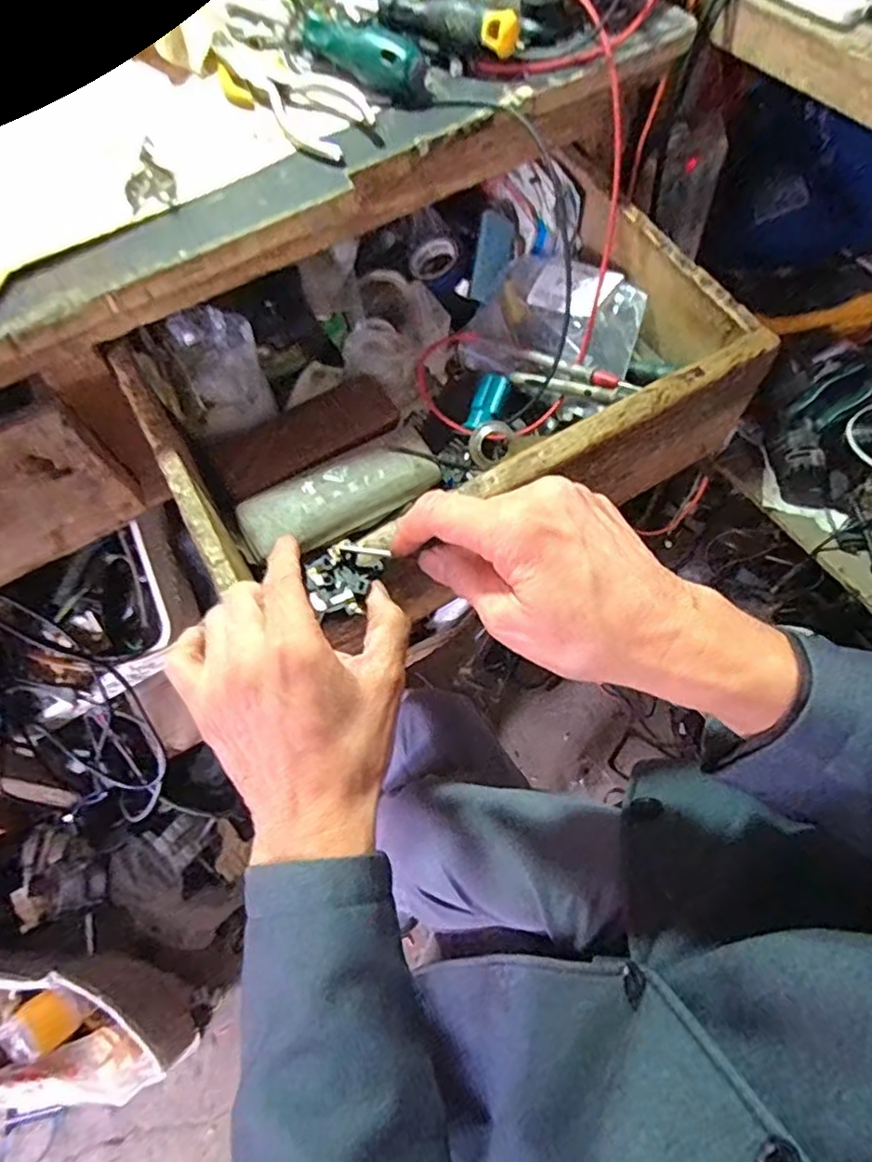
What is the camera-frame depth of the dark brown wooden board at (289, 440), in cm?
48.9
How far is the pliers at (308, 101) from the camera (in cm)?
41.7
